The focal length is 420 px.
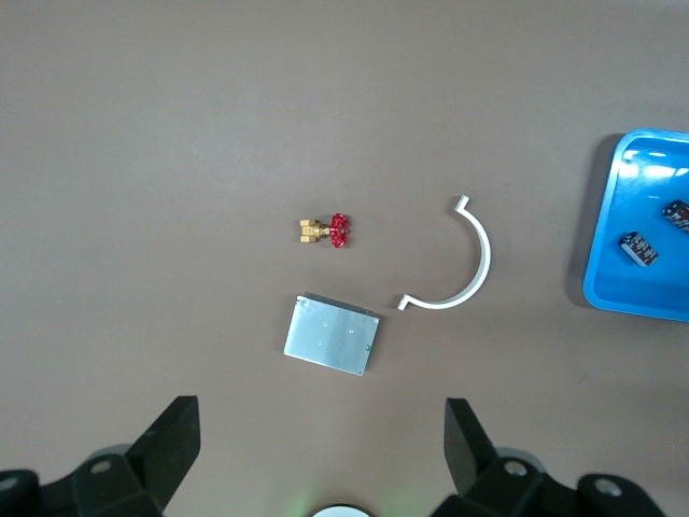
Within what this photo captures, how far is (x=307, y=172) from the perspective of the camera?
2.124ft

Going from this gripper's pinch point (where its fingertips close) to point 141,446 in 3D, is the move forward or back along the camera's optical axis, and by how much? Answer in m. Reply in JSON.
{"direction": "back", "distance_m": 0.048}

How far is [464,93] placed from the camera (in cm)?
61.5

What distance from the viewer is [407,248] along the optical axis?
2.150ft

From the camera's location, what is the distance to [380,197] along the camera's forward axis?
0.646 metres

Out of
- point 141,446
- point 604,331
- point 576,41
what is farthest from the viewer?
point 604,331

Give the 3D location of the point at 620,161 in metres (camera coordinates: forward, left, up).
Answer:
(0.585, -0.386, 0.145)

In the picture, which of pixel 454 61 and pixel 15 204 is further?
pixel 15 204

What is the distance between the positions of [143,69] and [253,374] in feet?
1.691

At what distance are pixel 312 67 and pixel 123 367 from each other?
0.590 metres

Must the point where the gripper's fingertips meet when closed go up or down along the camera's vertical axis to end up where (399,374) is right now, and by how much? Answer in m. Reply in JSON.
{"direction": "down", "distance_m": 0.121}

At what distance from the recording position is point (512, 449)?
694 millimetres

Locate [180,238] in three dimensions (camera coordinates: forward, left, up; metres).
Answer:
(0.677, 0.272, 0.040)

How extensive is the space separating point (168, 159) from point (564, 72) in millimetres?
613

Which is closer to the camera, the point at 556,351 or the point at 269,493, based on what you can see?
the point at 556,351

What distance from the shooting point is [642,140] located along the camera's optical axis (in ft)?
1.930

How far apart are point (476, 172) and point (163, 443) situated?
59.7 centimetres

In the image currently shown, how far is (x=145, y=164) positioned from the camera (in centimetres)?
66.1

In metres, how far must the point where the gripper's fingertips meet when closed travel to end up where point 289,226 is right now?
0.519

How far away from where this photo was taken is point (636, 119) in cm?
60.4

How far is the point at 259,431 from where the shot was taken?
0.719m

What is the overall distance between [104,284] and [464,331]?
0.601 metres

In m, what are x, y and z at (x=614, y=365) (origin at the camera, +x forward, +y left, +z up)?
(0.662, -0.426, -0.164)

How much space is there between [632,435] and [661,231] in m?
0.335

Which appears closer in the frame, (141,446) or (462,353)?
(141,446)

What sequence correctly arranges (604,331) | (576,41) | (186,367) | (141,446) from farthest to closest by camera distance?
(186,367) > (604,331) > (576,41) > (141,446)

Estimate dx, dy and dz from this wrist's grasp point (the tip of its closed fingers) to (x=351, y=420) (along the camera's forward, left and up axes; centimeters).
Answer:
(54.1, -1.6, -20.4)
